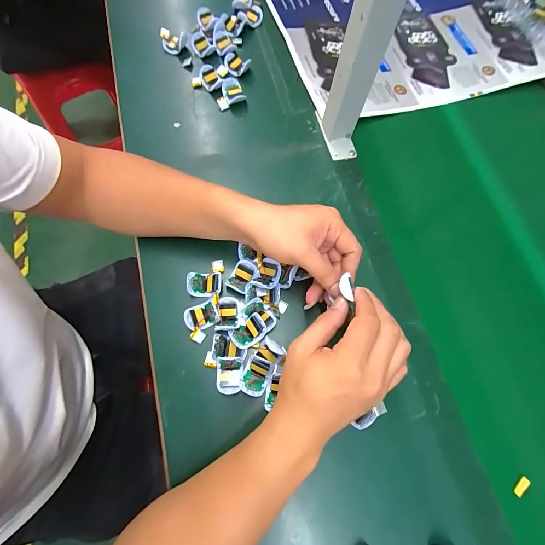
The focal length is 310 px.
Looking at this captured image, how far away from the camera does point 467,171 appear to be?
603 millimetres

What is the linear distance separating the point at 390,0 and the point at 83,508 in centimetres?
75.6

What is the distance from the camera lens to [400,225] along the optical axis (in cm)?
74.5

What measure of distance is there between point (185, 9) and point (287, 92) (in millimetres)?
310

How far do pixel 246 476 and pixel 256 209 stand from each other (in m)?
0.25

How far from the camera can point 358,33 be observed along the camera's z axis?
1.084ft

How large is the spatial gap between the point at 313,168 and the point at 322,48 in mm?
260

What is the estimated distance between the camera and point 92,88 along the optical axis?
131.4cm

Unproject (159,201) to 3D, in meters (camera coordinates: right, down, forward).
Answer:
(-0.130, -0.082, 0.355)

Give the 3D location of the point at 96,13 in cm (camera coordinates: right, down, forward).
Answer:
(-45.4, -66.7, 79.9)

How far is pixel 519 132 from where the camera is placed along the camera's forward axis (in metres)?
0.55

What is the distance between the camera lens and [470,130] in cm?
55.7

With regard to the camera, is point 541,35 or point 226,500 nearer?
point 226,500

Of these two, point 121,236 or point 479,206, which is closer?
point 479,206

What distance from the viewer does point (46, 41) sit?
2.622ft

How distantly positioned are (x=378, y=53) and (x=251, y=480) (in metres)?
0.45

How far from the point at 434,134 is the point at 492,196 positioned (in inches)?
6.94

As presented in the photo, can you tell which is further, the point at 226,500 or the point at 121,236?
the point at 121,236

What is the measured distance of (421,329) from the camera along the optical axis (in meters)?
0.39

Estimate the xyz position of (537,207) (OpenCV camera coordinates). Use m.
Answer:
(0.482, -0.119, 0.565)

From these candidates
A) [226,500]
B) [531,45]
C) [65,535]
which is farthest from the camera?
[531,45]

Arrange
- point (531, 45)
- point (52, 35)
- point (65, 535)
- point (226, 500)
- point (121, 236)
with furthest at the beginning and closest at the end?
point (121, 236)
point (52, 35)
point (531, 45)
point (65, 535)
point (226, 500)

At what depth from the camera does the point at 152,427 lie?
1.689ft
